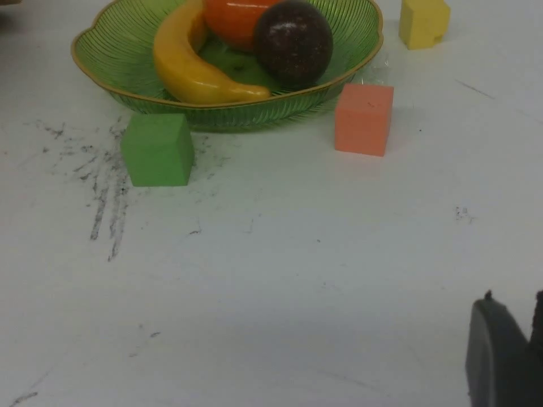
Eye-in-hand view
**Question:** What is the depth value of pixel (175, 220)?
**Answer:** Somewhere near 320 mm.

**Question:** What is the depth value of pixel (508, 117)?
**Answer:** Somewhere near 372 mm.

**Question:** What is the depth value of pixel (145, 46)?
**Answer:** Somewhere near 469 mm.

